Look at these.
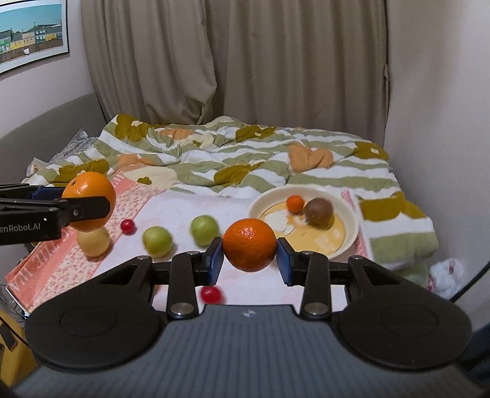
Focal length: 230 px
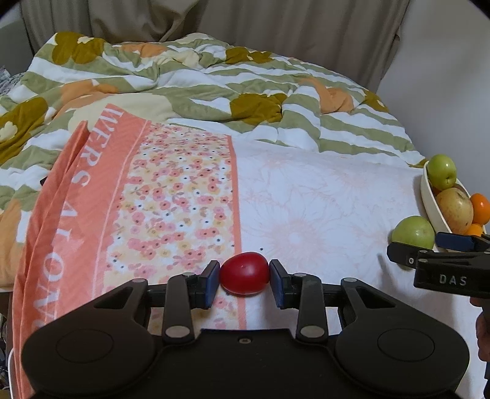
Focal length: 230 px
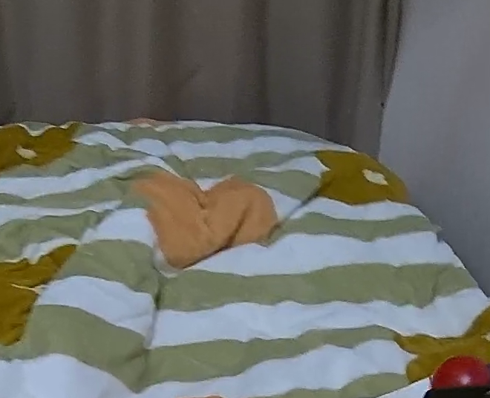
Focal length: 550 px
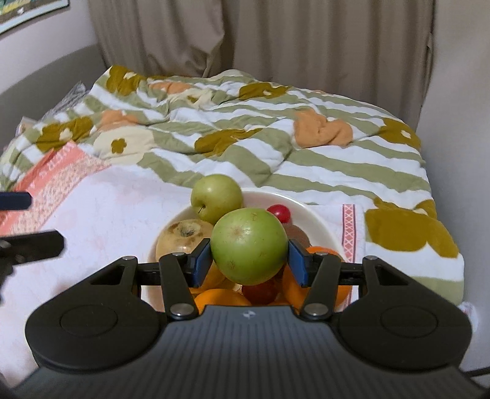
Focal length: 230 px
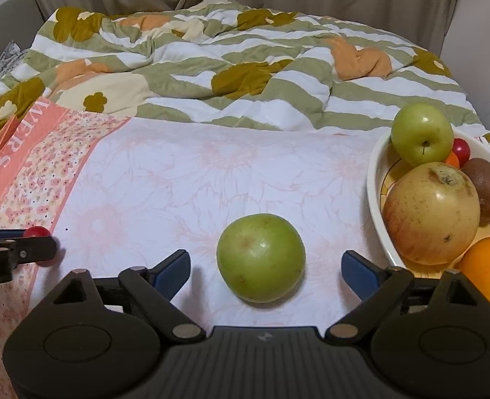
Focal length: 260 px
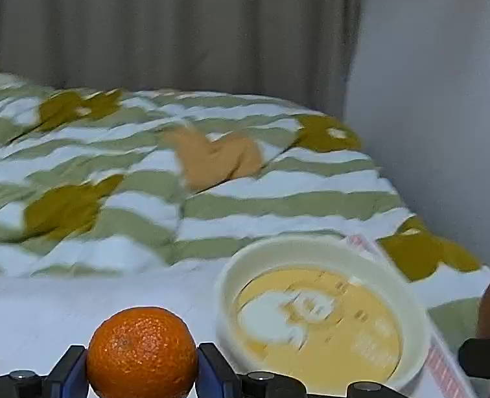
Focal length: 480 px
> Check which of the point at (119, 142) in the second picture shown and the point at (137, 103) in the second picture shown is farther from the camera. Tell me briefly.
The point at (137, 103) in the second picture shown is the farther one.
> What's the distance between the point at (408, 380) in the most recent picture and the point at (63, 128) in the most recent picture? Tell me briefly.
My estimate is 99.3 centimetres.
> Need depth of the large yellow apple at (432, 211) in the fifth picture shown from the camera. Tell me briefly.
I'd estimate 12.9 centimetres.
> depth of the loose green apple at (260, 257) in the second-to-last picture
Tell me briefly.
Looks like 13.7 centimetres.
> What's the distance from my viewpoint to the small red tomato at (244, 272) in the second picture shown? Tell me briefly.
I'd estimate 14.7 centimetres.
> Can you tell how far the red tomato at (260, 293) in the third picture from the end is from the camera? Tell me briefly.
The depth is 17.4 centimetres.
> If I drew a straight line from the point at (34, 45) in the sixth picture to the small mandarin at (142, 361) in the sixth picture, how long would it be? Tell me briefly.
They're about 141.7 centimetres apart.
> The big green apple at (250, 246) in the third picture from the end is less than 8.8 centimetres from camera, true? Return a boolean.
False
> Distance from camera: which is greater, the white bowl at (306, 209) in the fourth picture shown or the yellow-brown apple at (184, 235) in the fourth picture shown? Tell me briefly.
The white bowl is the more distant one.
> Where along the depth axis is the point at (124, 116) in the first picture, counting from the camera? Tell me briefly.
It's about 120.9 centimetres away.
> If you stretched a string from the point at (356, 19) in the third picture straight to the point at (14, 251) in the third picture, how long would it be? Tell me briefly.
Close to 95.6 centimetres.
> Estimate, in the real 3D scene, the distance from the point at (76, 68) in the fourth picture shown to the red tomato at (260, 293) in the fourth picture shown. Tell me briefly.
roughly 174.3 centimetres
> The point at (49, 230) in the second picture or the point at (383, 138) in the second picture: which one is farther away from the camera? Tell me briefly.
That's the point at (383, 138) in the second picture.
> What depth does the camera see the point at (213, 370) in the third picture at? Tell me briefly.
It's 58.2 centimetres away.
